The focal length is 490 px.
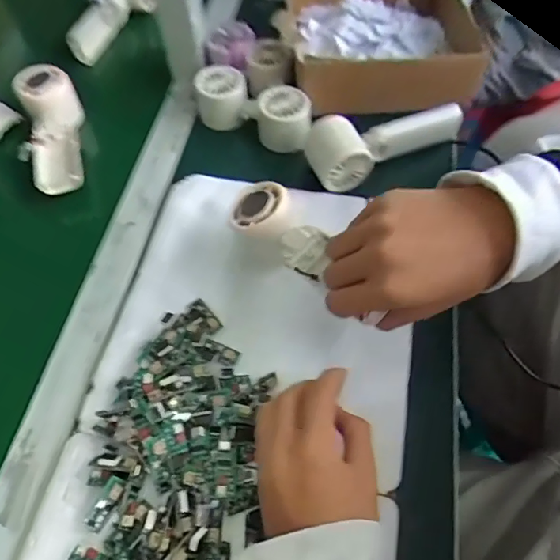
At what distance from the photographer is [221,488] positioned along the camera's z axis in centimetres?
33.5

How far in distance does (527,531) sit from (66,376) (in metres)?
0.43

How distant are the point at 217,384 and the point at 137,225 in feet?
0.66

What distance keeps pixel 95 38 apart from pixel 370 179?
1.350 ft

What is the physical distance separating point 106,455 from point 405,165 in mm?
395

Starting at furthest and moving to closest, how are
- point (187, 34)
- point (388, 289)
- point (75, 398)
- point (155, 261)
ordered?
point (187, 34) → point (155, 261) → point (75, 398) → point (388, 289)

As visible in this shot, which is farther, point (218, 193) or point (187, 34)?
point (187, 34)

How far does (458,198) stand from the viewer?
12.46 inches

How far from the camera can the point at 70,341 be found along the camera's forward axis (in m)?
0.43

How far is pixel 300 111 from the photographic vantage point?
515mm

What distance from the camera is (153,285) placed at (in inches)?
17.45

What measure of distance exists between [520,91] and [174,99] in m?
0.70

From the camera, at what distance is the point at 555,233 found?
29.5 centimetres

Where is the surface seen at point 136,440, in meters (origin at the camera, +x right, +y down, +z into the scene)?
(-0.104, 0.116, 0.359)

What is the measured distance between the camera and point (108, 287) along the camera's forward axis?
0.46m

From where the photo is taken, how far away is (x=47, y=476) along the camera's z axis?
370 millimetres

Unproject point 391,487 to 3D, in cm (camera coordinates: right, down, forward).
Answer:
(8.1, 15.0, 35.8)

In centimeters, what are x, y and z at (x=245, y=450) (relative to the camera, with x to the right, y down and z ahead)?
(-2.5, 12.4, 36.0)

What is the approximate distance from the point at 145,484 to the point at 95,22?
0.57 meters

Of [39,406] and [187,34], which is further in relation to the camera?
[187,34]

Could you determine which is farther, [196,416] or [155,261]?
[155,261]

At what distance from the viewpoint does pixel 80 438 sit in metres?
0.38

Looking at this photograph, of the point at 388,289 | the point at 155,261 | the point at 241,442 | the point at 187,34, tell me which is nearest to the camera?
the point at 388,289
